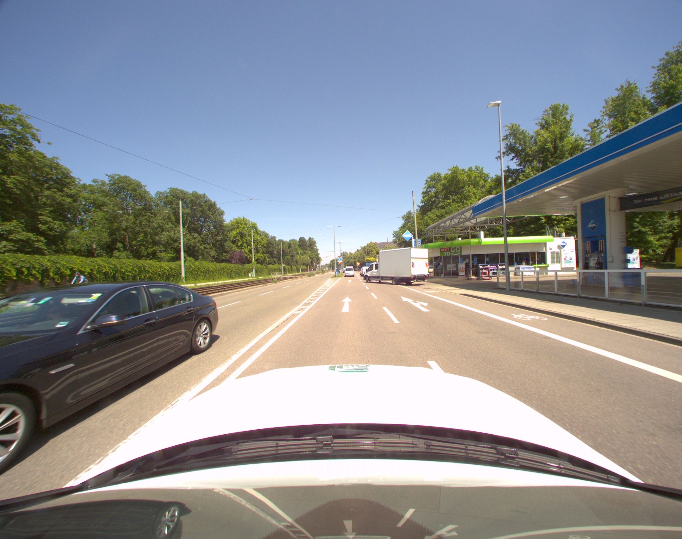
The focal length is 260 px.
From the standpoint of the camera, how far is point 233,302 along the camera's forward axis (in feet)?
43.2

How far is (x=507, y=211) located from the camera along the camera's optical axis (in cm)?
1634

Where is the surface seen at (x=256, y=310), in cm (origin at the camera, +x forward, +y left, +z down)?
(1005, 351, 167)

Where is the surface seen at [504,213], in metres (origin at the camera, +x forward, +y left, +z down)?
(16.81, -10.44, -3.57)

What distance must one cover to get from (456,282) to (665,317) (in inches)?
642

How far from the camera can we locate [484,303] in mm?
10610

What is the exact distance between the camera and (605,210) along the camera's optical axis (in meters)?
12.4

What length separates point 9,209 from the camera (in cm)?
1752

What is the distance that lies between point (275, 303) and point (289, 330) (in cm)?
592

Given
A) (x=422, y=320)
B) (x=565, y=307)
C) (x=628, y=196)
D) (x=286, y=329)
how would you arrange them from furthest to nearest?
(x=628, y=196) → (x=565, y=307) → (x=422, y=320) → (x=286, y=329)

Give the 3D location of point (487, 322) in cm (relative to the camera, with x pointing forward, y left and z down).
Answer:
(708, -394, 149)

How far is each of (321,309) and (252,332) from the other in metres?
3.80

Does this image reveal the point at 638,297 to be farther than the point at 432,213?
No

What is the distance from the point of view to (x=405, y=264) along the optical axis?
74.7 feet

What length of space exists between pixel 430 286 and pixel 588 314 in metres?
13.4

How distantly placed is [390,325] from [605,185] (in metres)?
12.3

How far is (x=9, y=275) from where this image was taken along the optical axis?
1577cm

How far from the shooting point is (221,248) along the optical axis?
51.8 meters

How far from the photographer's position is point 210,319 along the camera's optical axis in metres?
5.19

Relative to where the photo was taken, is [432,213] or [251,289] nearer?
[251,289]

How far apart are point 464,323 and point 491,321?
843 millimetres

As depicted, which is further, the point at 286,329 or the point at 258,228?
the point at 258,228

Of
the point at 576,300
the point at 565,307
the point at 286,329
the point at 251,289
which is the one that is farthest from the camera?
the point at 251,289
